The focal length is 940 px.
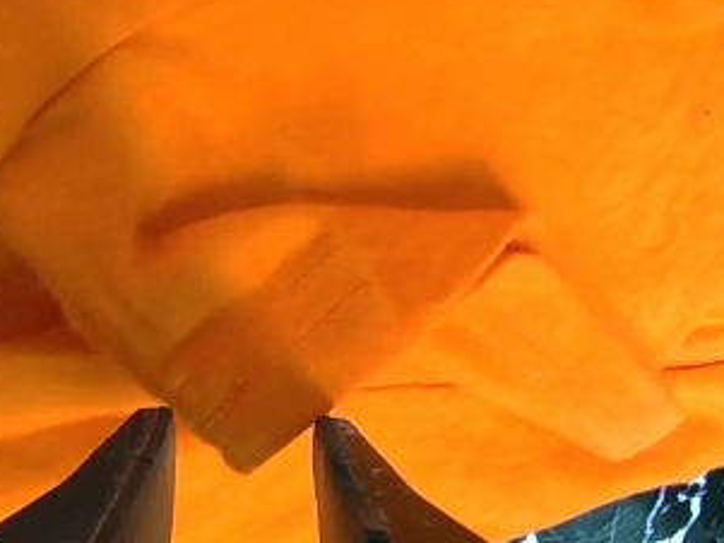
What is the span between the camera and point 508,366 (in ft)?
0.65

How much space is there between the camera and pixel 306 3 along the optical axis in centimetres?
14.2

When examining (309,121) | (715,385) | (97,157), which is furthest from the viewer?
(715,385)

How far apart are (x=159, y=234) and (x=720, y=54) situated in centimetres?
12.1

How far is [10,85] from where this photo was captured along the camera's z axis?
0.12 m

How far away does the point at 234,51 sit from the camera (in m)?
0.14

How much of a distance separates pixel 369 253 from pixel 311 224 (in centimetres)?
1.0

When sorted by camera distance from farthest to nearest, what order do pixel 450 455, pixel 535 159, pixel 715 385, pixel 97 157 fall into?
1. pixel 715 385
2. pixel 450 455
3. pixel 535 159
4. pixel 97 157

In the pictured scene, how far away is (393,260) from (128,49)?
0.173 feet

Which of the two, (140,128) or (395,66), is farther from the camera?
(395,66)

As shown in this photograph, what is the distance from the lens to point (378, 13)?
0.15 meters

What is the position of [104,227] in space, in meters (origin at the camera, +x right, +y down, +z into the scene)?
(-0.035, -0.006, 0.126)

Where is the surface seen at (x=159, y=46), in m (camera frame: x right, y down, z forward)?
(-0.028, -0.031, 0.128)

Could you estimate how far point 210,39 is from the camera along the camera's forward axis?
0.13 metres

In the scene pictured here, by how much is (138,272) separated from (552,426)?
11.6cm

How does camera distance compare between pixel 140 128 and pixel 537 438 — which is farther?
pixel 537 438

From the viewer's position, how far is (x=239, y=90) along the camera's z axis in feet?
0.46

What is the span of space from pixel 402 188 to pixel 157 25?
5.8 centimetres

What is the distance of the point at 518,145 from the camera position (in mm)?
182

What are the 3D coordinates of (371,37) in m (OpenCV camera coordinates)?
(0.001, -0.037, 0.152)

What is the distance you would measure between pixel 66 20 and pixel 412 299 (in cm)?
6.6

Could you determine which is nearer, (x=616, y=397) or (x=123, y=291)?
(x=123, y=291)

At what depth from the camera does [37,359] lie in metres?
0.14
